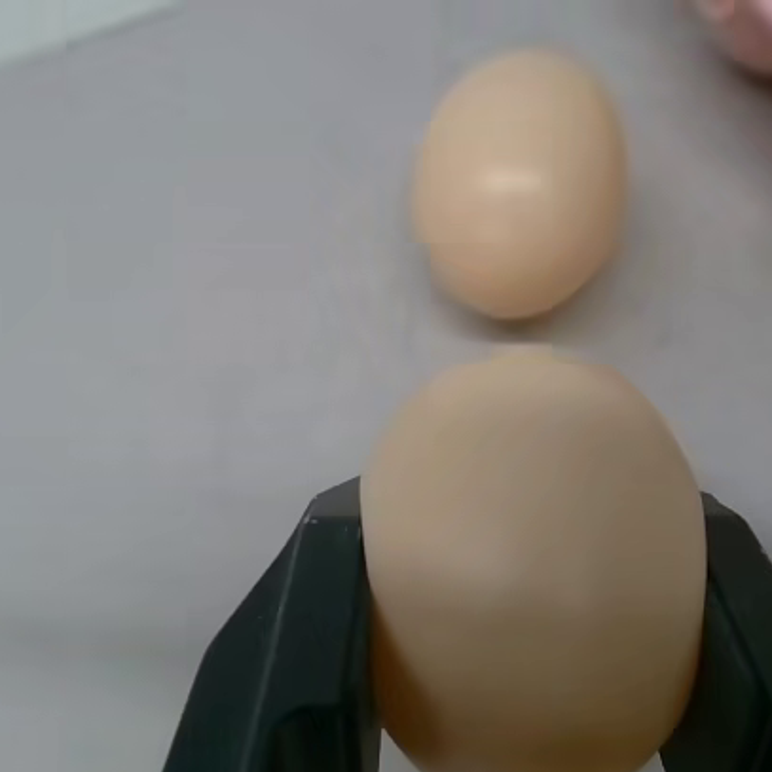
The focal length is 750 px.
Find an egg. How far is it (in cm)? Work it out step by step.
Position in the image: (530, 501)
Edges: (372, 593), (703, 568)
Size in the image = sqrt((703 - 372)^2 + (593 - 568)^2) = 332 px
Physical size: about 3.1 cm
Depth = focal length * physical size / size in the image = 750 * 3.1 / 332 = 7.0 cm
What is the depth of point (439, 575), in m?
0.07
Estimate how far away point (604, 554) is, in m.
0.07
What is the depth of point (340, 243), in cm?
14.7
